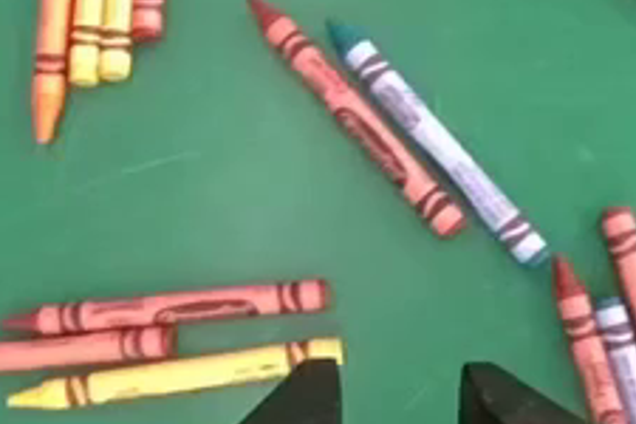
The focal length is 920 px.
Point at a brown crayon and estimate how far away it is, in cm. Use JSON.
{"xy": [301, 295], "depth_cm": 25.2}
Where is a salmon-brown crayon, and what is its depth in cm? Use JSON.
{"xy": [351, 111], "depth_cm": 26.0}
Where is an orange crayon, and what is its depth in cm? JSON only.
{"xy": [623, 236], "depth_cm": 25.3}
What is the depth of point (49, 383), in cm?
25.1
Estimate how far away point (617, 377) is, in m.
0.246
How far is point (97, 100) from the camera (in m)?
0.269
